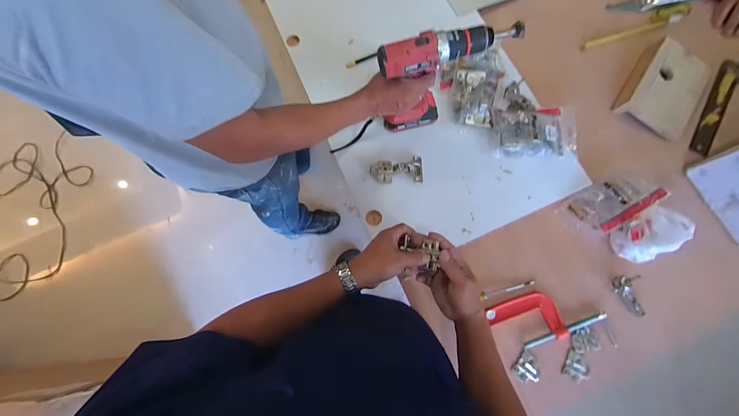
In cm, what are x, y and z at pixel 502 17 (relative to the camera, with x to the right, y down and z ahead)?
(33.4, -47.8, 79.3)

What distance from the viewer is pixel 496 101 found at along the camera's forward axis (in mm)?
709

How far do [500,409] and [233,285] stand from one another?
140.4cm

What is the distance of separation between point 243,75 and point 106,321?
2161 mm

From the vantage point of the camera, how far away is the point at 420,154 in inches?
27.97

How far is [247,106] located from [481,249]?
1.683 ft

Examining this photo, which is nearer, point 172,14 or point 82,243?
point 172,14

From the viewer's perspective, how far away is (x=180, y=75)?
29.3 cm

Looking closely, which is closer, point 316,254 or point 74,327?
point 316,254

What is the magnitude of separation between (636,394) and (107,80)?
188.3 centimetres

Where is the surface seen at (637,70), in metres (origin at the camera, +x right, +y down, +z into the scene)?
(0.607, -0.312, 0.713)

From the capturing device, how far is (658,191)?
60.8 cm

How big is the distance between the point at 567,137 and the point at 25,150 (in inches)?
94.90

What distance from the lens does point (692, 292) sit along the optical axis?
1.031 m

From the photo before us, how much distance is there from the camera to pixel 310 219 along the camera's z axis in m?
1.434

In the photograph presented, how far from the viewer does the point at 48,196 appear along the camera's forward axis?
62.90 inches

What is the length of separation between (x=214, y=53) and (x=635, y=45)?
92.8 cm

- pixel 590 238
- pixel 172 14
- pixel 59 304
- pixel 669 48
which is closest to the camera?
pixel 172 14

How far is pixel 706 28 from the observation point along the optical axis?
0.770m

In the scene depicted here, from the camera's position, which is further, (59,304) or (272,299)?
(59,304)

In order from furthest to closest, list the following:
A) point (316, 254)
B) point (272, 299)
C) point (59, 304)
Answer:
point (59, 304) > point (316, 254) > point (272, 299)

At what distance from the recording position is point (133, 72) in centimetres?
26.7

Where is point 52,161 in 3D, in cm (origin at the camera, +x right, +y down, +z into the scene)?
(-164.9, -24.2, 164.6)
